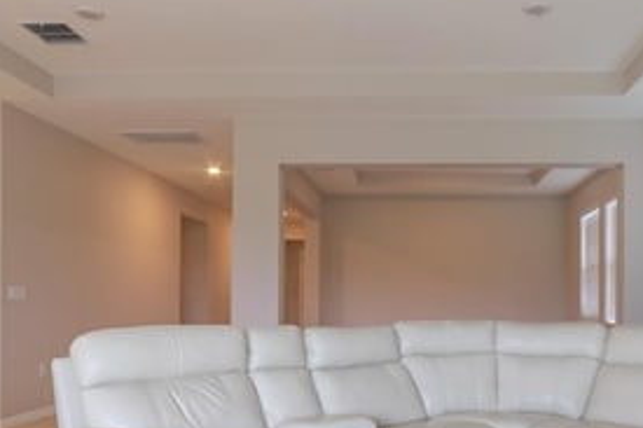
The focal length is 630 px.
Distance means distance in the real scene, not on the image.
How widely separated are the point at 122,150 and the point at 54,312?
1.92m

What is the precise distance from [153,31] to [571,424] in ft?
11.9

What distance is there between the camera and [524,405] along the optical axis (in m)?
3.30

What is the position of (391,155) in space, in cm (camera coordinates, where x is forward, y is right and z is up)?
(564, 65, 48)

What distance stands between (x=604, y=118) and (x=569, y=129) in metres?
0.31

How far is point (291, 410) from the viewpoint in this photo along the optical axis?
2794mm

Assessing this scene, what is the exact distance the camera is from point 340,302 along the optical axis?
29.3 feet

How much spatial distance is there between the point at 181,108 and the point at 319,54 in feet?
4.62

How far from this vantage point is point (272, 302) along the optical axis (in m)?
5.53

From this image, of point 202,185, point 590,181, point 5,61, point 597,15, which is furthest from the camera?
point 202,185

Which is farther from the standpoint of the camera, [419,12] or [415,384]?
[419,12]

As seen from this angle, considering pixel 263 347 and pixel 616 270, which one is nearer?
pixel 263 347

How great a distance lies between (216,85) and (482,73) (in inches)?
82.0

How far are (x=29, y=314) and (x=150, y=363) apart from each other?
3.62 meters

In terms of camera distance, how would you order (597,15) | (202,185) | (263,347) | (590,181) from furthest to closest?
(202,185), (590,181), (597,15), (263,347)

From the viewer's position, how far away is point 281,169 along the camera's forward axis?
18.8 ft

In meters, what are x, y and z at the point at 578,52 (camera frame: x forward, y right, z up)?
(4.53, 1.87, 1.14)

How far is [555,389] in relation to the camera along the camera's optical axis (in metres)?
3.27

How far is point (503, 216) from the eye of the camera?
29.0ft

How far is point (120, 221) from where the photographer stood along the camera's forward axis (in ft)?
24.6

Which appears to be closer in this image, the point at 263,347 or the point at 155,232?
the point at 263,347

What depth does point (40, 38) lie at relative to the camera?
4816 millimetres

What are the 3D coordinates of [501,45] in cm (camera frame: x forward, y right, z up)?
(446, 128, 114)
